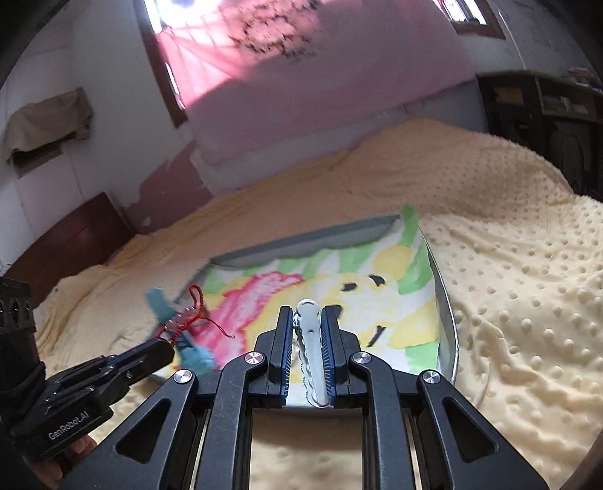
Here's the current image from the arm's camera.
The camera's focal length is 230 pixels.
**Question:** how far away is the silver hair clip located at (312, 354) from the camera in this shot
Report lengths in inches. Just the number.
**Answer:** 4.0

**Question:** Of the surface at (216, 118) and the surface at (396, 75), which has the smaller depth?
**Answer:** surface at (396, 75)

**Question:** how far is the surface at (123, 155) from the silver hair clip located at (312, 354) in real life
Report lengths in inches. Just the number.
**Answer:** 67.0

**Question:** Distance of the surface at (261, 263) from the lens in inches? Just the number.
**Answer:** 14.7

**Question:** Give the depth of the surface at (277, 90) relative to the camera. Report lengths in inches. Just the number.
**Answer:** 31.5

